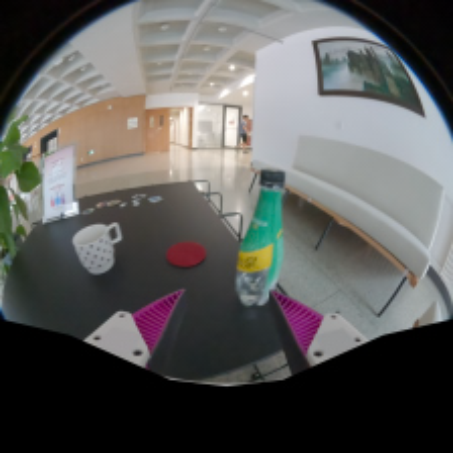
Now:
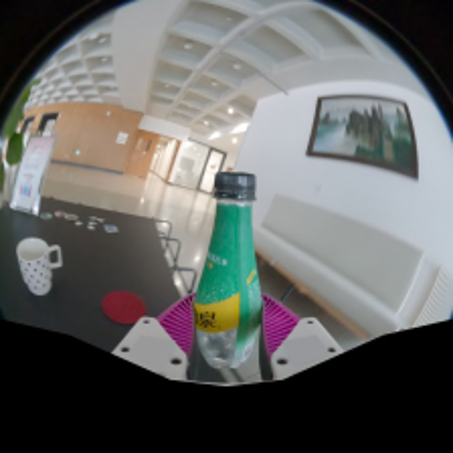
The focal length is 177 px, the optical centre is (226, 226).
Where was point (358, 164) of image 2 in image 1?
[370, 99]
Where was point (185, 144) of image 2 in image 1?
[197, 109]
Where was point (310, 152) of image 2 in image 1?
[322, 91]
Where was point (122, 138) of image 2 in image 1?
[132, 123]
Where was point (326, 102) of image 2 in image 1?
[322, 44]
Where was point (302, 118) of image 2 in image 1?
[304, 61]
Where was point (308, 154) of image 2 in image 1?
[320, 93]
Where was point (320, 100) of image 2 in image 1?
[315, 43]
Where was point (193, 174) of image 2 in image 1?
[214, 134]
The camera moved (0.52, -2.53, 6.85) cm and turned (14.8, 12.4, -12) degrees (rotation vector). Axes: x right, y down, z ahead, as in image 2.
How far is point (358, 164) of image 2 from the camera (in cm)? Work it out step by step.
In image 1: (370, 99)
Lens distortion: too large to triangulate
Depth ≈ 146.2 cm
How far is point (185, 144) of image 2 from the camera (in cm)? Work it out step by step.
In image 1: (197, 109)
Lens distortion: too large to triangulate
Depth ≈ 631.6 cm
